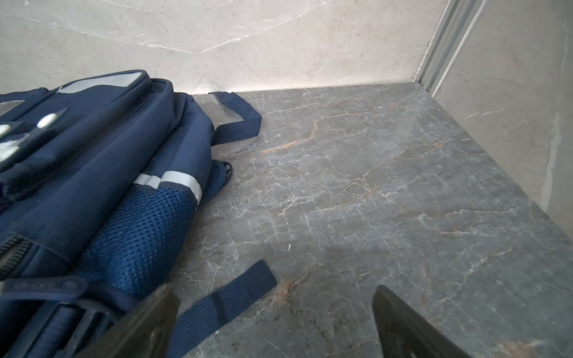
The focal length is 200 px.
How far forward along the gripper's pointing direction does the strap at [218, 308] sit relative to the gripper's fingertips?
3.7 centimeters
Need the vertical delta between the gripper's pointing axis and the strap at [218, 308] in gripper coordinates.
6.9 centimeters down
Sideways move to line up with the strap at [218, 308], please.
4.3 centimeters left
